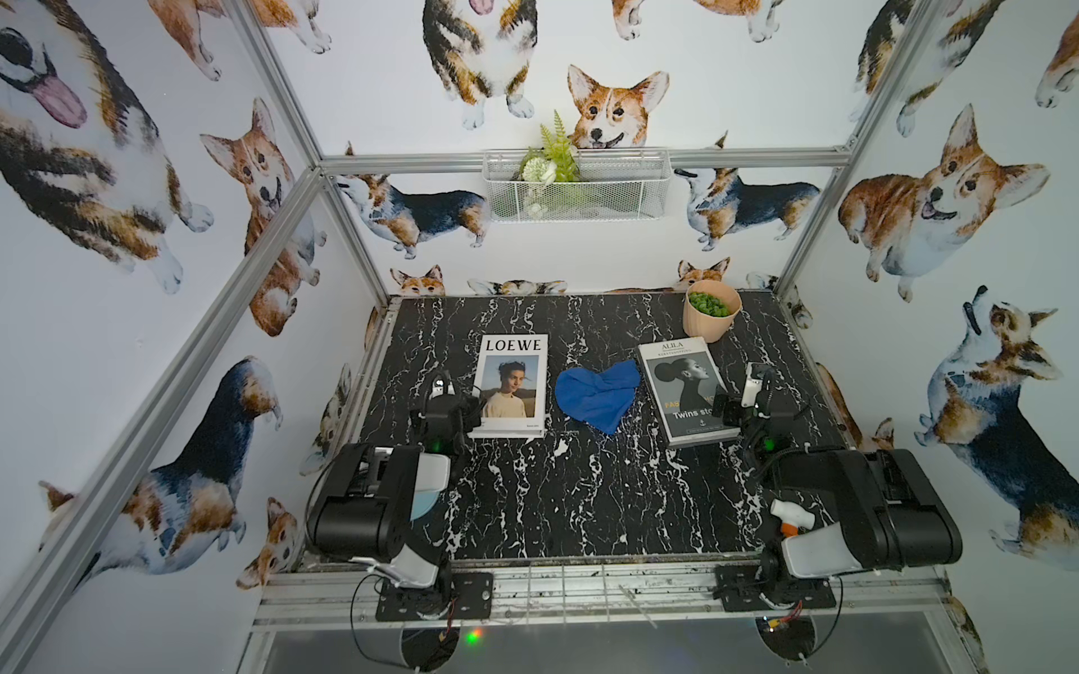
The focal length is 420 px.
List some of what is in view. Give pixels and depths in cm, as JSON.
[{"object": "green fern with white flowers", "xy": [555, 162], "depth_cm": 83.1}, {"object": "green succulent plant", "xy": [708, 304], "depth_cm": 106.2}, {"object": "white wire basket", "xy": [635, 183], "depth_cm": 85.6}, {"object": "aluminium frame post", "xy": [847, 154], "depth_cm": 93.6}, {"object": "peach plant pot", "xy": [711, 308], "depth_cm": 105.7}]
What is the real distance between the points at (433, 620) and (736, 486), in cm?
63.2
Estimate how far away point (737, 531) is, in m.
0.829
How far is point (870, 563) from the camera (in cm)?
45.4
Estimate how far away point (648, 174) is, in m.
0.962
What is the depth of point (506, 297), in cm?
125.4
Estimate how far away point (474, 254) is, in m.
1.164
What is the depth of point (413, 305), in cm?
123.3
